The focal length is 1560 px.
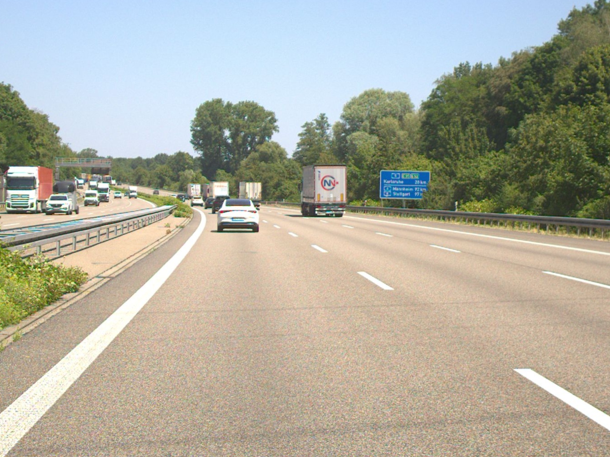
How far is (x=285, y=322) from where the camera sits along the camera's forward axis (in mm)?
18922

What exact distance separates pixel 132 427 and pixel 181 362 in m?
4.04

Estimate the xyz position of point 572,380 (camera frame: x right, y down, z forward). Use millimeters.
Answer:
(2231, 1259, 13034)

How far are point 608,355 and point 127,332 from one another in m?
5.30

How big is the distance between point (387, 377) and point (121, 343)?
12.5 feet

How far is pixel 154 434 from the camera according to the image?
985cm

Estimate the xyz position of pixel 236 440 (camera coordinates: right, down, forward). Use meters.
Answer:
(-0.43, 1.32, 9.75)

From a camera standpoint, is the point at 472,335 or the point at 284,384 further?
the point at 472,335

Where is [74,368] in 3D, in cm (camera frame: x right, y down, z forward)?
(-202, 122, 1359)

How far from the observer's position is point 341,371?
13.5 m

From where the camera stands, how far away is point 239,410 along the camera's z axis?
11019mm

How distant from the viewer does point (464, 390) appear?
12309 millimetres

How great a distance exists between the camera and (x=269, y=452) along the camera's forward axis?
9.23m

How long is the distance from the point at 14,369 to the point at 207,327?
4.73m

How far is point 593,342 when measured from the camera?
16176 mm

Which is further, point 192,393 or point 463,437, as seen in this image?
point 192,393

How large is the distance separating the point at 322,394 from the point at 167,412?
1.52 m

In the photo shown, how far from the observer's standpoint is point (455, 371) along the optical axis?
532 inches

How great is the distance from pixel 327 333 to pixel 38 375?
16.0 feet

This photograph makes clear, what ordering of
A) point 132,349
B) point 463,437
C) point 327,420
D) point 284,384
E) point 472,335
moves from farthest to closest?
point 472,335, point 132,349, point 284,384, point 327,420, point 463,437

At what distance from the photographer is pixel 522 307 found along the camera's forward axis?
2108 centimetres

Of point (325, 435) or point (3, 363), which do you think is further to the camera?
point (3, 363)

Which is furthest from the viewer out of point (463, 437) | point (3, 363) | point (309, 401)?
point (3, 363)
